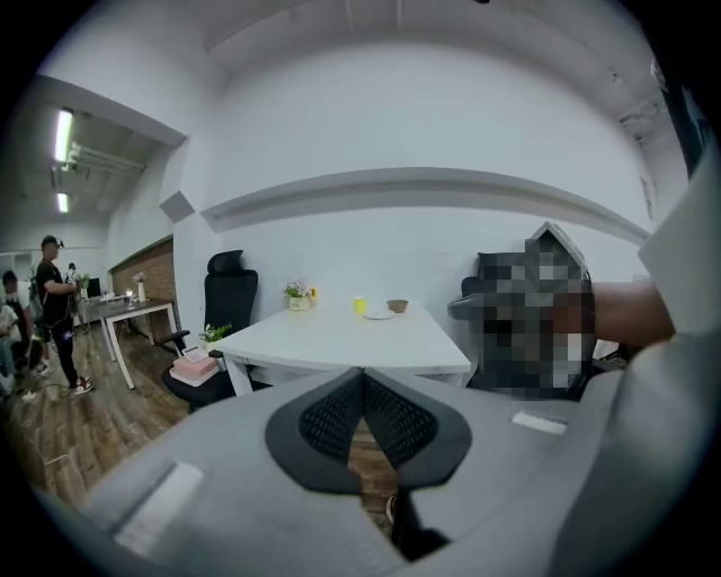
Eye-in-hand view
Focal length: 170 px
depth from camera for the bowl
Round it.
Close to 82cm.

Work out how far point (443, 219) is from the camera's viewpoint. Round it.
Point (443, 219) sits about 86cm away.

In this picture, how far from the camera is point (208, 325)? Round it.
Approximately 85cm.

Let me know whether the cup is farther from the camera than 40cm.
yes

